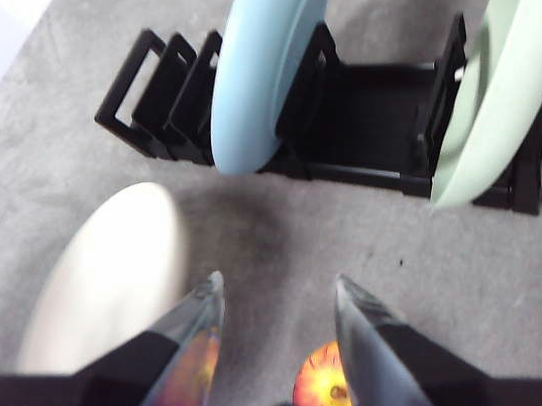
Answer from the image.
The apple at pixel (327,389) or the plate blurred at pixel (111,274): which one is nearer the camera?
The apple
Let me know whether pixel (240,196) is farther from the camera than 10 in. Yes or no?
Yes
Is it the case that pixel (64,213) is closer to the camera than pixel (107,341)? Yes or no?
No
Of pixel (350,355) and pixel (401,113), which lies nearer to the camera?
Pixel (350,355)
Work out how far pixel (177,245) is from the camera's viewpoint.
13.4 in
